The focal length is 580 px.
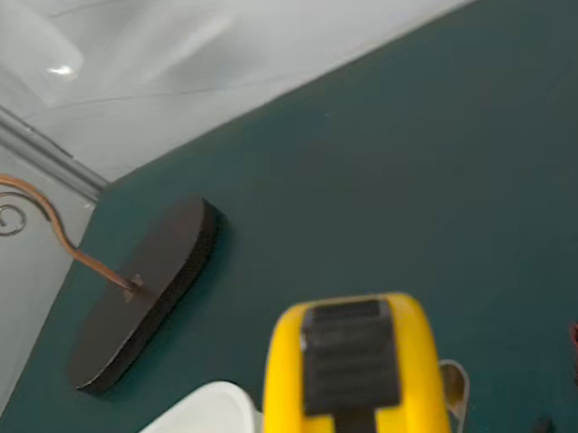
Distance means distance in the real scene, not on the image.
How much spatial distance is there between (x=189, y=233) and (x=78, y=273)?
28.6 cm

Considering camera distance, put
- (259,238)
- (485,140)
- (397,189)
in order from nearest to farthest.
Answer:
1. (485,140)
2. (397,189)
3. (259,238)

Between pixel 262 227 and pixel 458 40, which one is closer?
pixel 458 40

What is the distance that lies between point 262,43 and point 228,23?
1.42 inches

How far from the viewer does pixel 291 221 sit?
1.697ft

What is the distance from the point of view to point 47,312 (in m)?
0.835

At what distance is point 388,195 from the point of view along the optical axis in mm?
442

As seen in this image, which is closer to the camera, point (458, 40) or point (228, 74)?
point (458, 40)

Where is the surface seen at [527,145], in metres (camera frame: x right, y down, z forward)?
(0.158, -0.043, 0.371)

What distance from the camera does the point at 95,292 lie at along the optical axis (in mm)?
737

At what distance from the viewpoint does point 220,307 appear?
1.707ft

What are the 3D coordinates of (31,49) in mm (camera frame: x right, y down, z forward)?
(-197, -118, 507)

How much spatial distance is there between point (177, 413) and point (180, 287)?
0.220 metres

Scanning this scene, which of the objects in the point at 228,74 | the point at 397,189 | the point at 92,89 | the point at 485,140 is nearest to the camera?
the point at 485,140

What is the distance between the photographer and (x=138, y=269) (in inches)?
25.13

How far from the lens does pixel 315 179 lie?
52.8cm

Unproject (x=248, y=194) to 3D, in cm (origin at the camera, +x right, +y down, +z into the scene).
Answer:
(-3.6, -1.8, 60.0)

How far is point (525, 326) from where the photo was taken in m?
0.297

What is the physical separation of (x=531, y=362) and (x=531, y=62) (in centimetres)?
22.3

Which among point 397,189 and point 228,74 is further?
point 228,74

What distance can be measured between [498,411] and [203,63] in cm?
50.0

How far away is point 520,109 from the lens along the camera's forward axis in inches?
15.57

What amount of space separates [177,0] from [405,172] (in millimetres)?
305
